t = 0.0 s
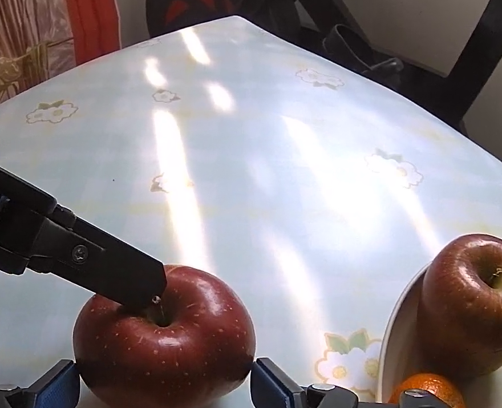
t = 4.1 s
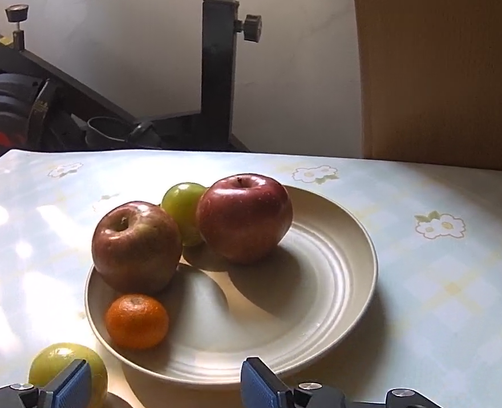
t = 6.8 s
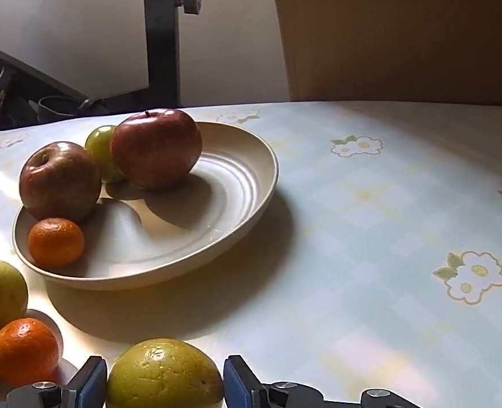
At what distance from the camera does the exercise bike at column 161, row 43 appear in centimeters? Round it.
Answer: 82 cm
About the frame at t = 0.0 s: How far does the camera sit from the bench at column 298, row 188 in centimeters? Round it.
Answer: 29 cm
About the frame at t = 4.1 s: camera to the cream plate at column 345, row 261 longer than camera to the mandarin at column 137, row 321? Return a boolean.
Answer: true
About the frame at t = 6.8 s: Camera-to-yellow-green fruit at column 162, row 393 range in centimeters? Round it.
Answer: 11 cm
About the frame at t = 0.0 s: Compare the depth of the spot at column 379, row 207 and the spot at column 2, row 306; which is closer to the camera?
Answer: the spot at column 2, row 306
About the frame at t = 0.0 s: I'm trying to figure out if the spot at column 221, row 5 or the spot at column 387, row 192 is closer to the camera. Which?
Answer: the spot at column 387, row 192
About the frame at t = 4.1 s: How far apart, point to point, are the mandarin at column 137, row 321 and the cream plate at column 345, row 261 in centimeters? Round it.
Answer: 15 cm
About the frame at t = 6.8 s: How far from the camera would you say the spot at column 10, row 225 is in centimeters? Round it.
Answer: 34 cm
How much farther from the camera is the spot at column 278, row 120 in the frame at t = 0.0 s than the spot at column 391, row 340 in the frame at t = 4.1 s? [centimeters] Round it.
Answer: 10 cm
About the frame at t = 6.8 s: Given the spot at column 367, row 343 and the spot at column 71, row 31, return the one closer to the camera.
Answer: the spot at column 367, row 343
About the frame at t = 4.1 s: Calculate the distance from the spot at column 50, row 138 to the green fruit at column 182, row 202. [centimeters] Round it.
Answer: 77 cm
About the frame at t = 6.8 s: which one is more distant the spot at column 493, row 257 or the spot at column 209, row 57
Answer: the spot at column 209, row 57
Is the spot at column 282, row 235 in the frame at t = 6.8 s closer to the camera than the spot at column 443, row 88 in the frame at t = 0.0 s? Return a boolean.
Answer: true
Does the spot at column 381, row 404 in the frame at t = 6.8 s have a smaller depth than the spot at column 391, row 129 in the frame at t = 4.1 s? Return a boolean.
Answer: true
